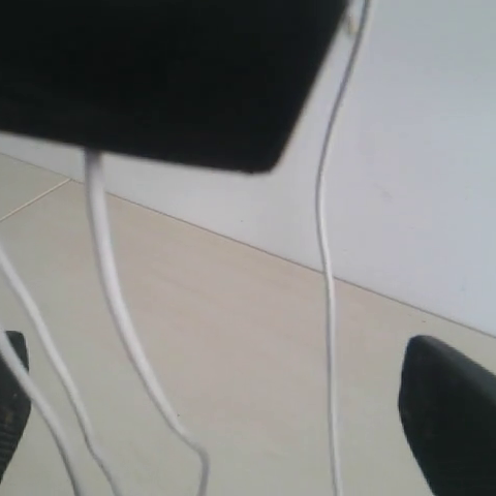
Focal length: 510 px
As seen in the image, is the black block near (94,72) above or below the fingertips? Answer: In the image, the black block near (94,72) is above the fingertips.
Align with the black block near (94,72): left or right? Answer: My answer: left.
